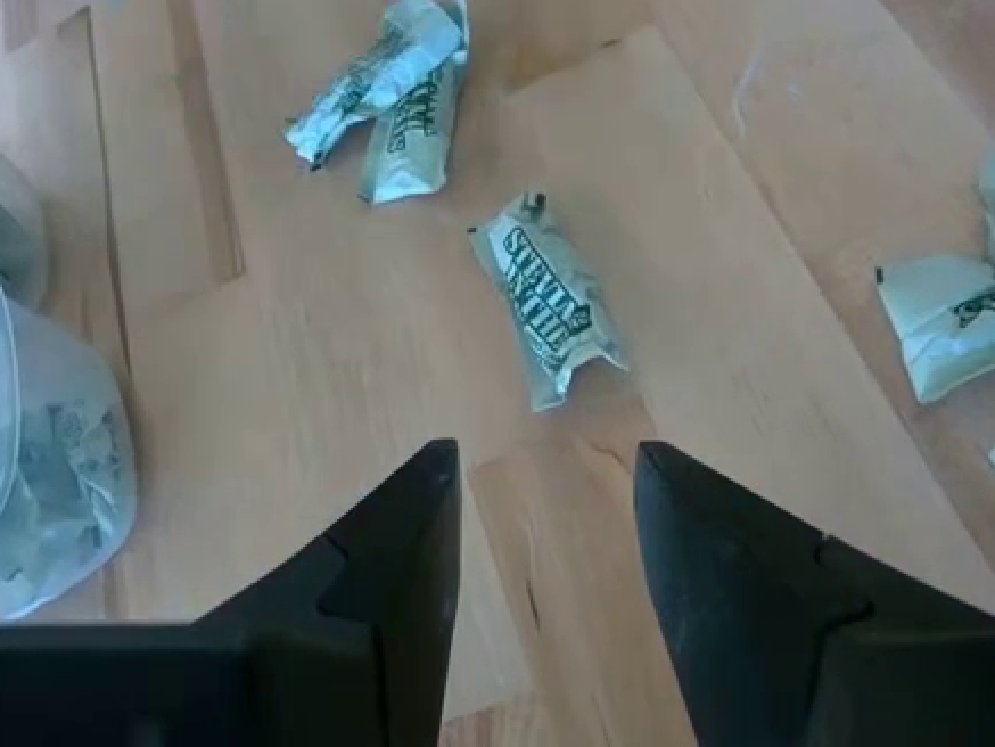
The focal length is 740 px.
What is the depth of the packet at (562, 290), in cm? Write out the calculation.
Physical size ≈ 2.1 cm
Edge pixels: (511, 311), (596, 277)
Size in the image = √((596 - 511)² + (311 - 277)²) = 92 px
Depth = focal length × physical size / size in the image = 740 × 2.1 / 92 = 16.9 cm
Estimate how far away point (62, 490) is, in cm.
17.5
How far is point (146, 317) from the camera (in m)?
0.218
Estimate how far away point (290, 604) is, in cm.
6.1
